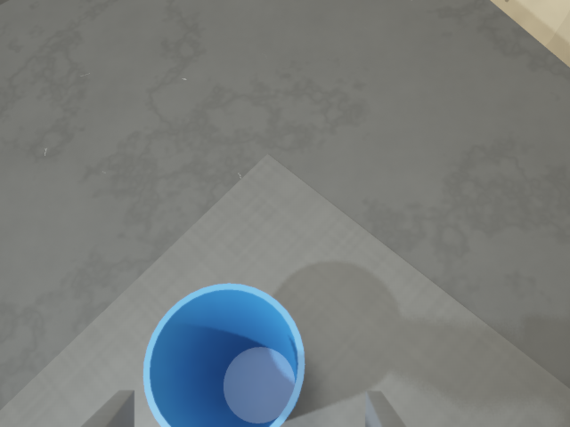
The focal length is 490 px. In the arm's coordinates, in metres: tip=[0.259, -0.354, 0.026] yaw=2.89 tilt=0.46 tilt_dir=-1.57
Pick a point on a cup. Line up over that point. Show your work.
Cup: pixel (224, 360)
Going straight down, the gripper lands at: (273, 424)
Error right in the picture ≈ -0.044 m
Error up in the picture ≈ 0.040 m
Picture right, in the arm's axes = (cos(yaw), sin(yaw)) = (cos(2.89), sin(2.89)) = (-0.969, 0.249)
Picture up, in the arm's axes = (-sin(yaw), cos(yaw)) = (-0.249, -0.969)
Move = error right × picture right + error up × picture up = -0.044 × (-0.969, 0.249) + 0.040 × (-0.249, -0.969) = (0.033, -0.050) m
Target = tip + move = (0.259, -0.354) + (0.033, -0.050) = (0.292, -0.404) m
Distance to move = √(0.033² + (-0.050)²) = 0.060 m
Lined up already (within 0.02 m)? 0.060 ≥ 0.02, so no
